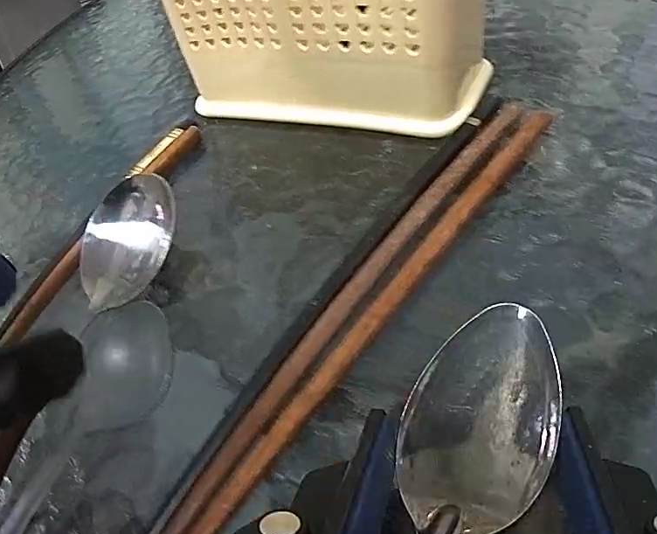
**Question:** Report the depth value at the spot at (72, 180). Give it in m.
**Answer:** approximately 0.250 m

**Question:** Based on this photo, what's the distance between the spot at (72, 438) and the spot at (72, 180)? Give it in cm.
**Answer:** approximately 14.3 cm

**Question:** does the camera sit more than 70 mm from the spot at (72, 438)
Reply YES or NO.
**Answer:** YES

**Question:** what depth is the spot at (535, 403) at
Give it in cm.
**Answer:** approximately 10.9 cm

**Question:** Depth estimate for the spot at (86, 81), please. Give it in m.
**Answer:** approximately 0.330 m

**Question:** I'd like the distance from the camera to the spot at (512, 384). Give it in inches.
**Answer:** approximately 4.4 in

